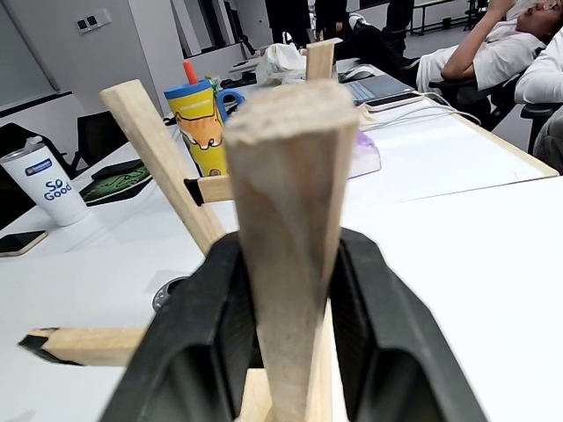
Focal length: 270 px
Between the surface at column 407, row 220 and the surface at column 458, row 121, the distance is 37.2 cm.
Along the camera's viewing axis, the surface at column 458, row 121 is 58.5 cm out.
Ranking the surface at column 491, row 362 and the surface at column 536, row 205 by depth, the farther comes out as the surface at column 536, row 205.
